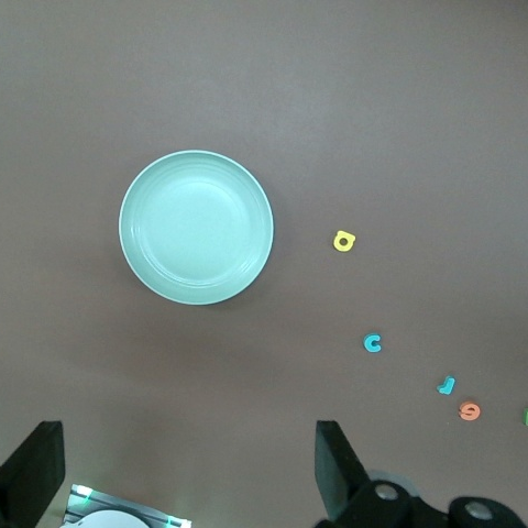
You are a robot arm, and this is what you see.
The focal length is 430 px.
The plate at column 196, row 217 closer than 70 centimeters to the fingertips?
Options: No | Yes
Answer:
Yes
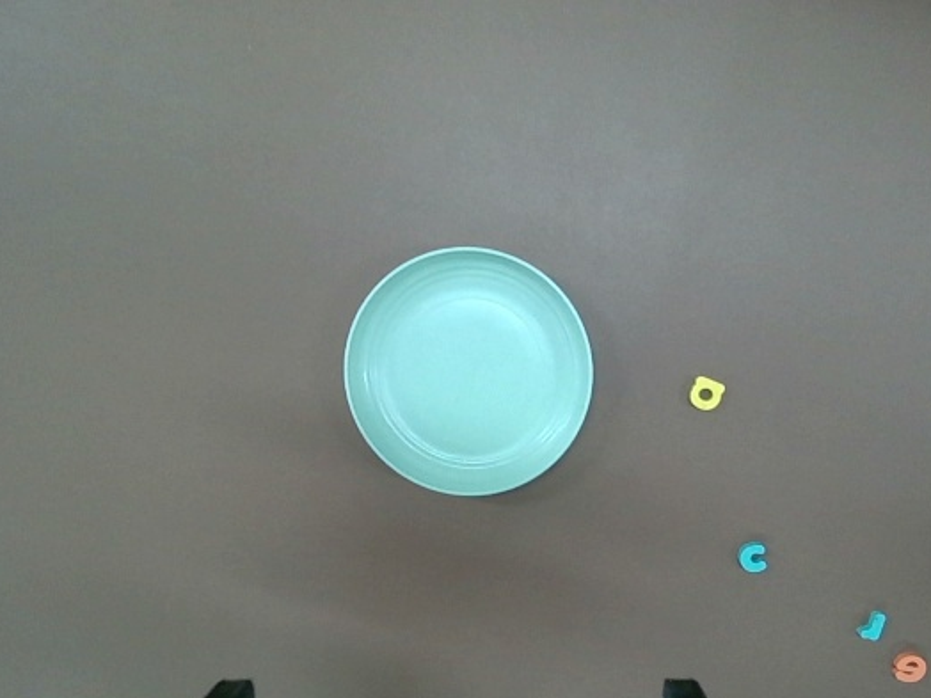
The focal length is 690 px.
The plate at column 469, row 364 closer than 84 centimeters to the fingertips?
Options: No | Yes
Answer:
Yes
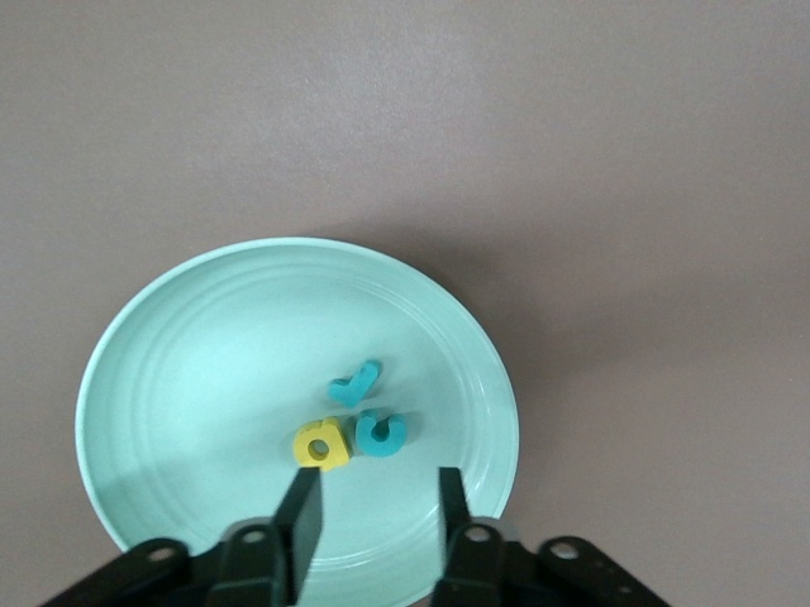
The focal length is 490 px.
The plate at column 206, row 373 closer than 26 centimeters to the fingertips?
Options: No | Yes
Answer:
Yes
